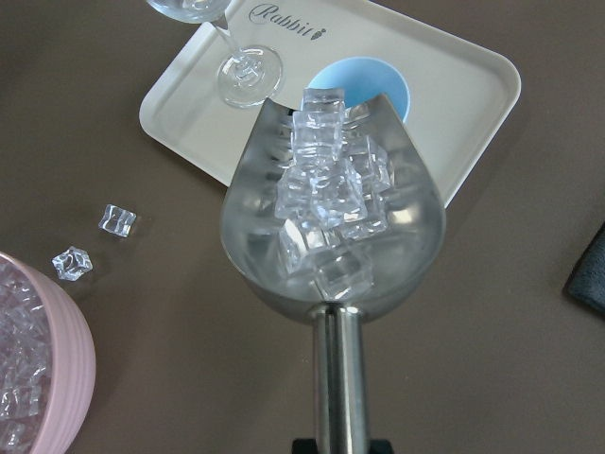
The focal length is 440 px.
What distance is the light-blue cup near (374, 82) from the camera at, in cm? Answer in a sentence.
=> Looking through the camera, the light-blue cup near (374, 82) is about 32.2 cm away.
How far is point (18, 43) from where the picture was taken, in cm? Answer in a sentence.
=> Point (18, 43) sits 52.2 cm from the camera.
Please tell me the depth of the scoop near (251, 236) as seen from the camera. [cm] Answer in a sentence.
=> The distance between the lens and the scoop near (251, 236) is 15.4 cm.
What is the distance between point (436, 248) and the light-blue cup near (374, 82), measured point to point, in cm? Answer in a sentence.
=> Measured point to point, point (436, 248) and the light-blue cup near (374, 82) are 20.7 cm apart.
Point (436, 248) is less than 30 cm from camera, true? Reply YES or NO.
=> YES.
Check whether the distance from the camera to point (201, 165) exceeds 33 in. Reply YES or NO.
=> NO.
